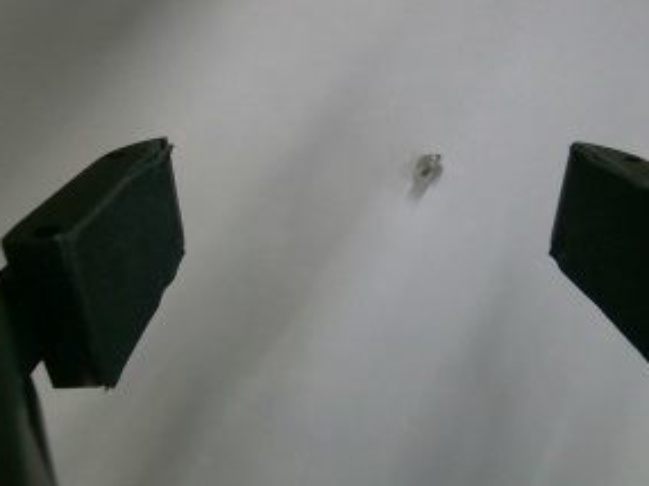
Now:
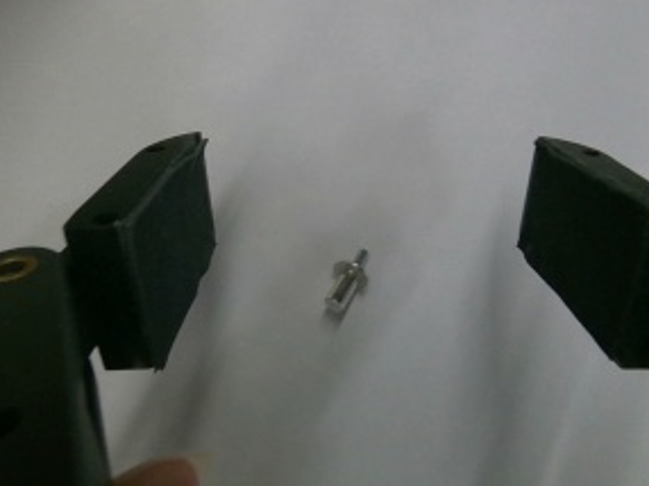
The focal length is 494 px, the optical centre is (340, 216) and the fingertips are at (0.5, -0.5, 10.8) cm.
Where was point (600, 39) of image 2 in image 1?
[609, 44]
